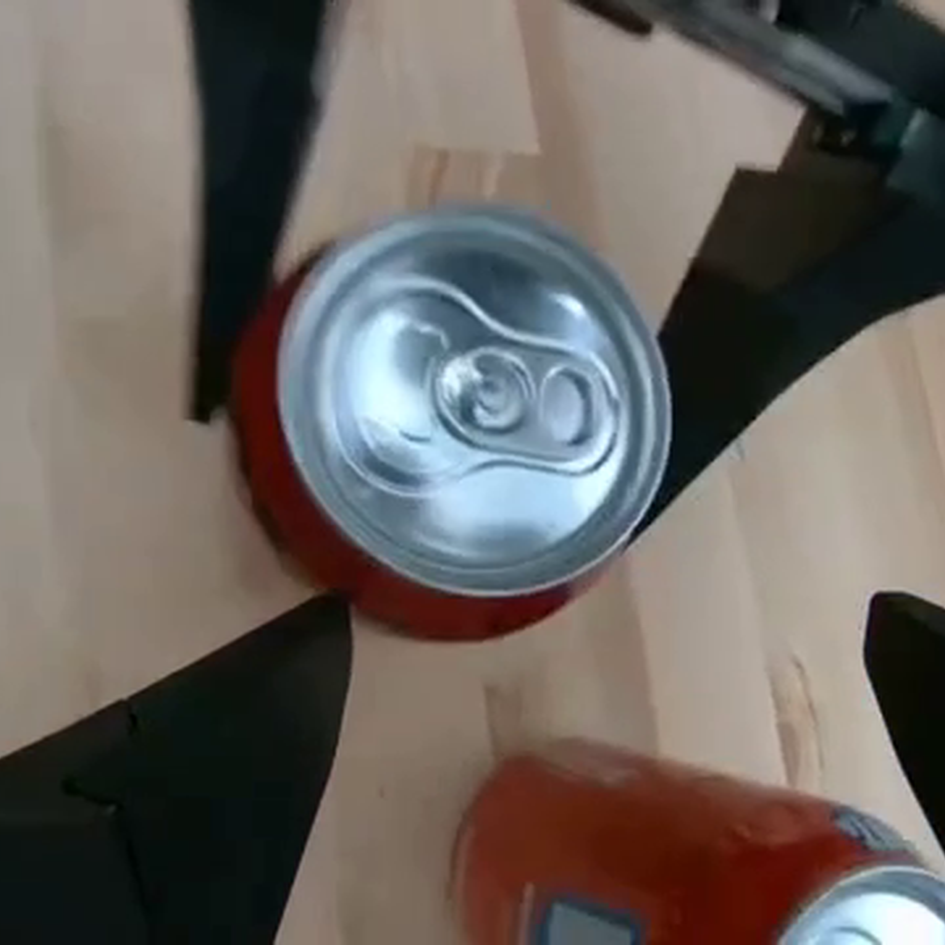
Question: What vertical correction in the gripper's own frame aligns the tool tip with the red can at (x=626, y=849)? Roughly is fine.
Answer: down: 0.06 metres

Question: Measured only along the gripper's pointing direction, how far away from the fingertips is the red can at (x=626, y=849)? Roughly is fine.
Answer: roughly 0.02 metres

